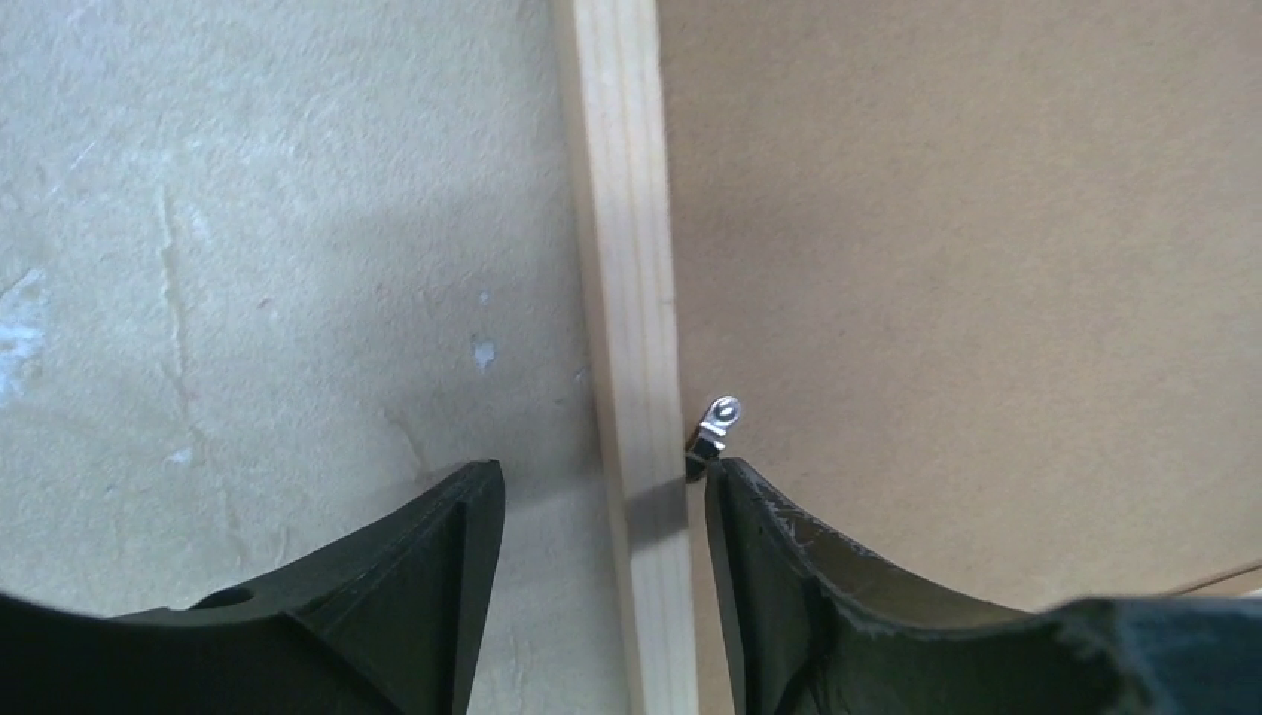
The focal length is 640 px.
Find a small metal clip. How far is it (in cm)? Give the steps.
Position in the image: (703, 447)
Endpoints: (686, 476), (735, 396)
Size in the image = sqrt((735 - 686)^2 + (476 - 396)^2) = 94 px
Physical size: about 2.3 cm
Distance = focal length * physical size / size in the image = 640 * 2.3 / 94 = 15.7 cm
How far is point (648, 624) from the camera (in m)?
0.17
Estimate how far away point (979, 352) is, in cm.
17.2
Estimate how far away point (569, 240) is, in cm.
13.7
